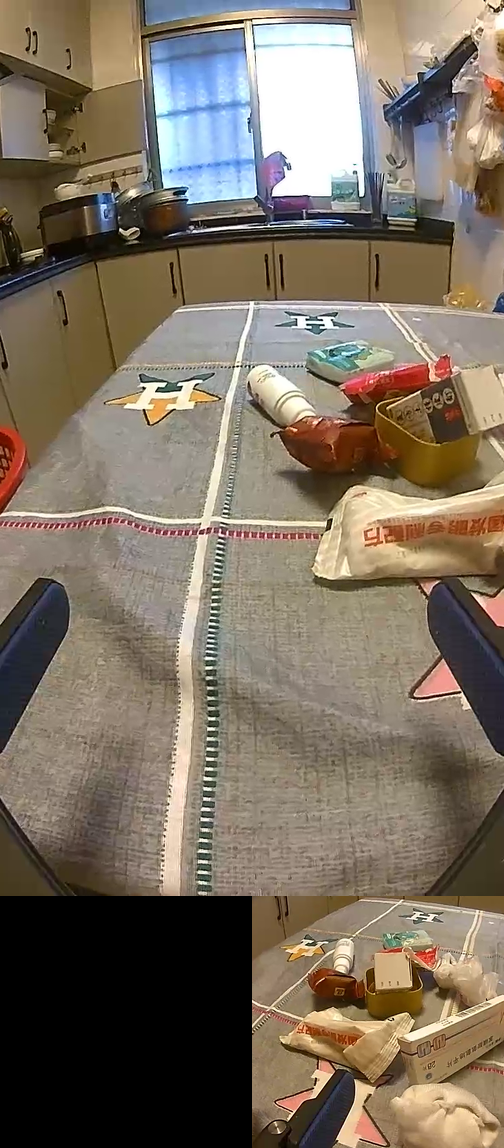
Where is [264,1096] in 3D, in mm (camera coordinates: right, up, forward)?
(-106, -66, 216)

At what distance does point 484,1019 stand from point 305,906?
1.350 m

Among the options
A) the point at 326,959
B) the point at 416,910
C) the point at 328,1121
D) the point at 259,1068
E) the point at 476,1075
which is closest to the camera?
the point at 328,1121

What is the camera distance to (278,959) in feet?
1.370

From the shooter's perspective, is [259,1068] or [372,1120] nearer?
[372,1120]

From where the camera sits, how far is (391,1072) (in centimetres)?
23.0

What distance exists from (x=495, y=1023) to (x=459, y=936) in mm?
298

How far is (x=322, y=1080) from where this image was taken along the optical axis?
9.02 inches

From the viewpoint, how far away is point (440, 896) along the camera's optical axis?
4.894 feet

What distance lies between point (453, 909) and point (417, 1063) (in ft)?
1.762

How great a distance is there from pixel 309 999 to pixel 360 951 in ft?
0.475

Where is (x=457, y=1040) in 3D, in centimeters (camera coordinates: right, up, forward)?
(6.3, -1.5, 20.4)

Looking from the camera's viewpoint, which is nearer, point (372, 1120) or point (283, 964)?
point (372, 1120)

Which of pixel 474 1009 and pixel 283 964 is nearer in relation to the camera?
pixel 474 1009

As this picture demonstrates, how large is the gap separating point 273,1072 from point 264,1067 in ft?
0.041

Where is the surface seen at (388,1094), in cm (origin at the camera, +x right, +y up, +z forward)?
(0.7, -5.9, 21.1)

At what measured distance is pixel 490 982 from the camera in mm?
284

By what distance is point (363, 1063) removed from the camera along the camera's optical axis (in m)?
0.214

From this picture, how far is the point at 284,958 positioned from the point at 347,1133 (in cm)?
32.6

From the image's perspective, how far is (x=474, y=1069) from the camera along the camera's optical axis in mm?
225

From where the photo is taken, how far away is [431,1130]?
0.143 metres

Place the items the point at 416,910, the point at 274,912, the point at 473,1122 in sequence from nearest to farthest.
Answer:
the point at 473,1122 → the point at 416,910 → the point at 274,912

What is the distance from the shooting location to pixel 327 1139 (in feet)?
0.303
